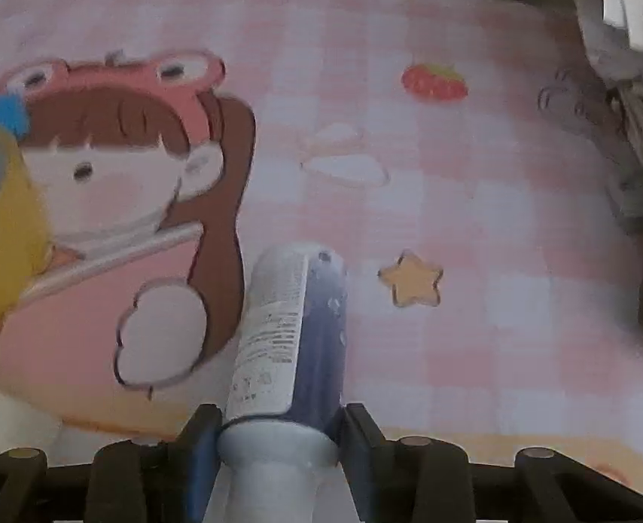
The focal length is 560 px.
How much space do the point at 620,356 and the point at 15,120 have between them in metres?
0.308

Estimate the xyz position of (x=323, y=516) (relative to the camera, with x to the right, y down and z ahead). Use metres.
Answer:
(0.002, 0.079, 0.162)

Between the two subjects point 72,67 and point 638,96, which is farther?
point 72,67

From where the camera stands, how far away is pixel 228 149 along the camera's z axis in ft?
0.853

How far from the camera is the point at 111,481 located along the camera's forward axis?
0.076m

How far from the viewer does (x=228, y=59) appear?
1.011ft

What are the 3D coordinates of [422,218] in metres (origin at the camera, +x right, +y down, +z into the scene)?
(0.043, -0.019, 0.239)

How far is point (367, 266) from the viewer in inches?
8.73

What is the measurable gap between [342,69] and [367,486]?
25.7 centimetres

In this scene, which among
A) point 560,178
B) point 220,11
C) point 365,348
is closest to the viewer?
point 365,348

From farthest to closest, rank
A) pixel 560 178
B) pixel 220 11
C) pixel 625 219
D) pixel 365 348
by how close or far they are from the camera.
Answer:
1. pixel 220 11
2. pixel 560 178
3. pixel 625 219
4. pixel 365 348

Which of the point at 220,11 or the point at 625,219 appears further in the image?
the point at 220,11

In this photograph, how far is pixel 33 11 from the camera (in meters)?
0.354

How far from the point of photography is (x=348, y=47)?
321mm

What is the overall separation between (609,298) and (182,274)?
7.03 inches

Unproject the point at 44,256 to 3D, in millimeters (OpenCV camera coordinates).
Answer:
(-116, -3, 216)

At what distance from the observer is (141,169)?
0.819ft

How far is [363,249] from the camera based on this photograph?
22.7 centimetres

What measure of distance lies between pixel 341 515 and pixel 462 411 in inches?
2.19

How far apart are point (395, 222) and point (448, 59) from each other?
144mm

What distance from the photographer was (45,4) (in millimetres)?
360

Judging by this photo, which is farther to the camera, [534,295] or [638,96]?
[638,96]

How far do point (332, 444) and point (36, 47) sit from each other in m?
0.330
